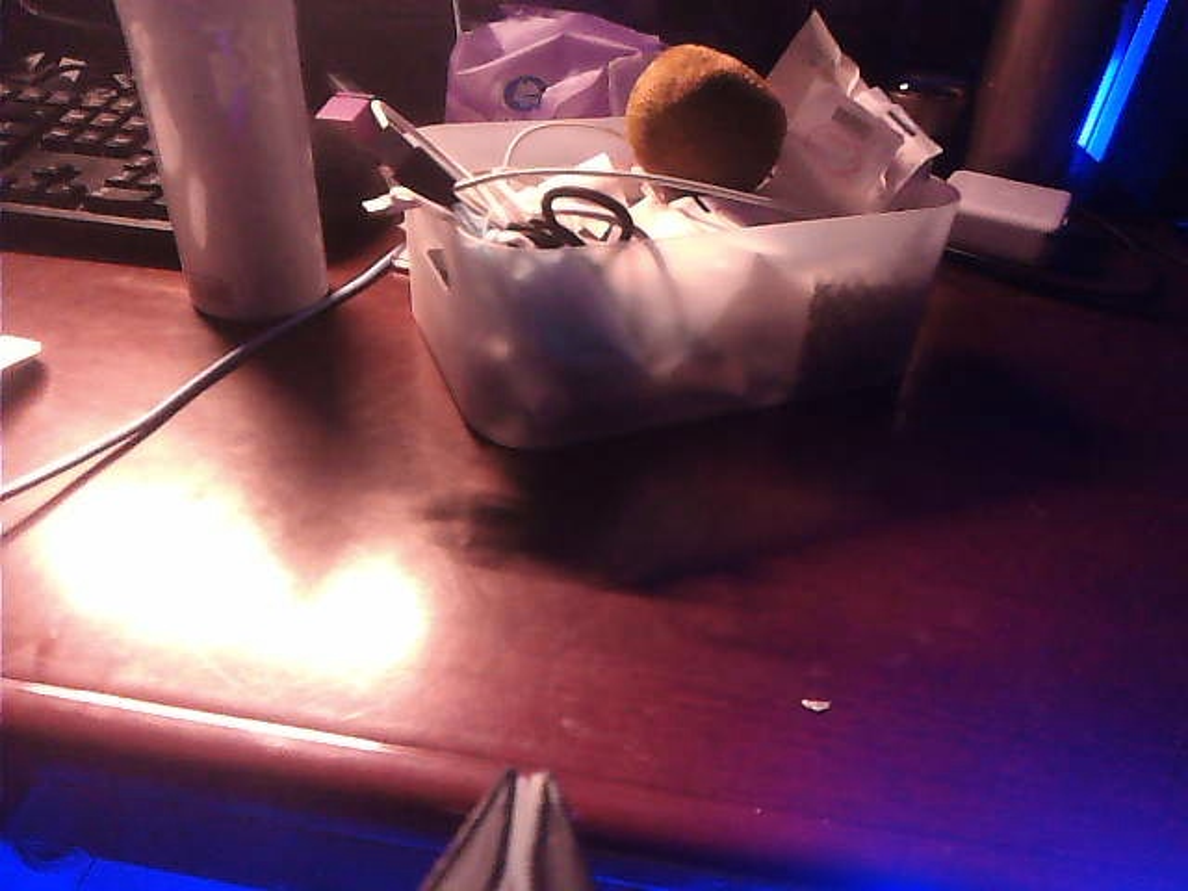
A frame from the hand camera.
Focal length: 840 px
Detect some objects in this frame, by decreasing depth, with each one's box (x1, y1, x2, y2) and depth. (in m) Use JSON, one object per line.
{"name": "purple plastic packet", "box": [446, 6, 665, 123], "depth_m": 0.537}
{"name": "black cable", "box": [945, 208, 1162, 316], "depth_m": 0.514}
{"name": "white rectangular box", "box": [949, 171, 1071, 264], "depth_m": 0.514}
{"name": "black keyboard", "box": [0, 54, 173, 245], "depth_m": 0.489}
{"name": "white paper packet", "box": [761, 11, 941, 215], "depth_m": 0.365}
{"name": "brown fuzzy ball", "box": [626, 45, 787, 189], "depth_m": 0.359}
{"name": "white cylindrical tumbler", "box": [115, 0, 327, 319], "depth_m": 0.341}
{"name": "translucent plastic bin", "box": [407, 123, 958, 447], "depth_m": 0.309}
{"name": "black cable", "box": [542, 186, 637, 241], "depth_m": 0.292}

